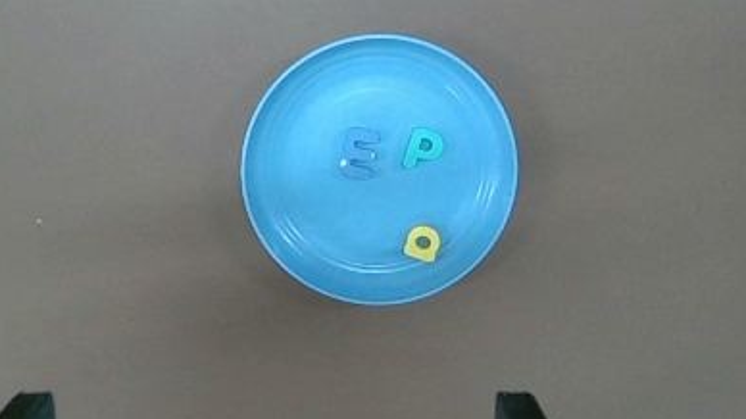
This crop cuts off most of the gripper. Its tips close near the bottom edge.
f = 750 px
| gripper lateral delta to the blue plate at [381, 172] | right by 5.1 centimeters |
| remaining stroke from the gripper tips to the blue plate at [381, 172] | 38.6 centimeters |
